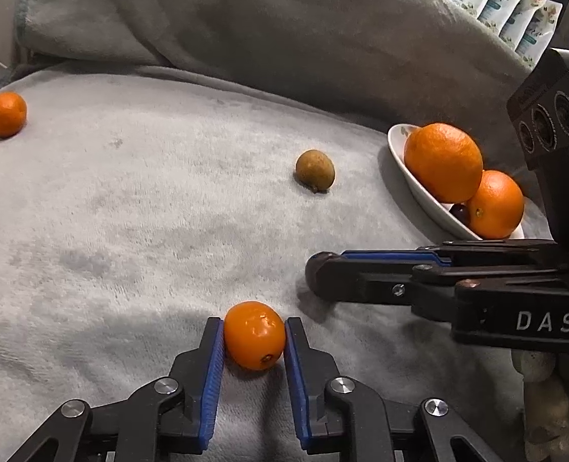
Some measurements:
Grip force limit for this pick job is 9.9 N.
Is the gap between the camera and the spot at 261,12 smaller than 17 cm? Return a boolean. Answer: false
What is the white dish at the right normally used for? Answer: It's normally used for holding or serving food.
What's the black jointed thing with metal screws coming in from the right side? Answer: It looks like part of a robot arm or gripper.
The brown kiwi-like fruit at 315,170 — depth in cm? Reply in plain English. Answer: The estimated depth of the brown kiwi-like fruit at 315,170 from the camera is 21.2 cm.
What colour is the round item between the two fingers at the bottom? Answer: It's orange.
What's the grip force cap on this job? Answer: The grip force cap is 9.9 N.
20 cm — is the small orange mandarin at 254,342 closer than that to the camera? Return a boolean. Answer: true
